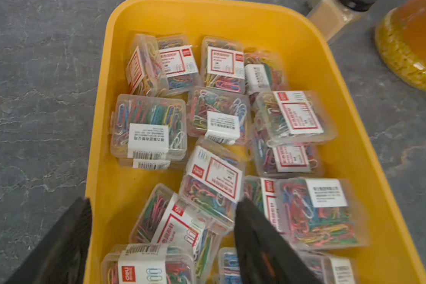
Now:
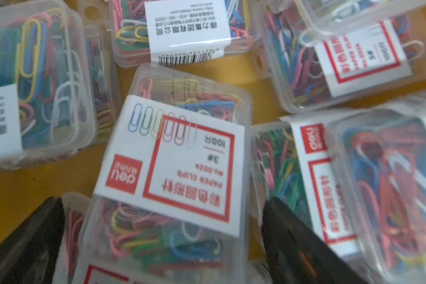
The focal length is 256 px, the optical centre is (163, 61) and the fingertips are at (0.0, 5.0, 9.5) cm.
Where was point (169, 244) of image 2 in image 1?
[212, 201]
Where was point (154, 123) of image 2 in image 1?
[208, 158]
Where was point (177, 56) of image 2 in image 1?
[216, 137]
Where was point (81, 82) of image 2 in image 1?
[182, 134]
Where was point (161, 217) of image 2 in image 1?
[210, 192]
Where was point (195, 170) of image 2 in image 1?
[223, 179]
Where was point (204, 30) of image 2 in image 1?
[229, 128]
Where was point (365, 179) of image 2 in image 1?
[286, 201]
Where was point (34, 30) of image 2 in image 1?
[171, 109]
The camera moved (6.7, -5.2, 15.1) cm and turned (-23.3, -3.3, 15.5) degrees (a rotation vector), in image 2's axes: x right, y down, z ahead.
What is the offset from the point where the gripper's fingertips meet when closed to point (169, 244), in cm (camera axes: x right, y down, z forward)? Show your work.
Match in image 1: (212, 201)
Lens distortion: small
Without the rotation = (212, 201) rotated by (23.3, 3.3, -15.5) degrees = (240, 70)
Parallax in y = 70 - 244 = -174 px
Pixels from centre = 70 - 61 = 9 px
Depth = (focal length × move down - pixels from centre × move ahead) / parallax = (256 × (-5.2) - 9 × 15.1) / (-174) = (-1331.2 - 135.9) / (-174) = -1467.1 / (-174) = 8.4 cm
Right of the camera ≈ 0.2 cm
Down from the camera ≈ 5.7 cm
From the fingertips = (right, down, depth) - fingertips = (0.2, 5.7, 8.4) - (0.0, 5.0, 9.5) = (0.2, 0.7, -1.1) cm
Between the fingers? yes
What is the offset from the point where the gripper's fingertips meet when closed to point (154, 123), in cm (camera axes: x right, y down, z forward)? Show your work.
Match in image 1: (208, 158)
Lens distortion: small, but non-square pixels can throw off triangulation
Estimated depth ≈ 9.6 cm
Right of the camera = (x - centre x) × depth / focal length = (154 - 163) × 9.6 / 256 = -0.3 cm
Down from the camera = (y - centre y) × depth / focal length = (123 - 61) × 9.6 / 256 = 2.3 cm
From the fingertips = (right, down, depth) - fingertips = (-0.3, 2.3, 9.6) - (0.0, 5.0, 9.5) = (-0.3, -2.7, 0.1) cm
Between the fingers? no
